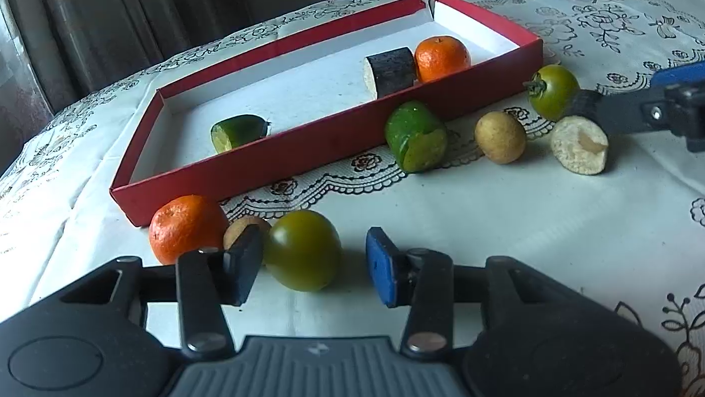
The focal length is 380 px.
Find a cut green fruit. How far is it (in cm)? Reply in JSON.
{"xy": [416, 134], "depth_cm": 18.7}
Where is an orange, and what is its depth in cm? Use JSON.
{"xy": [190, 223], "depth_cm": 17.5}
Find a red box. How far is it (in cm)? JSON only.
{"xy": [334, 136], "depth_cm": 22.1}
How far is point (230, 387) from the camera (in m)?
0.049
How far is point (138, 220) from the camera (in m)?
0.227
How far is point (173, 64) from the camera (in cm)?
58.1
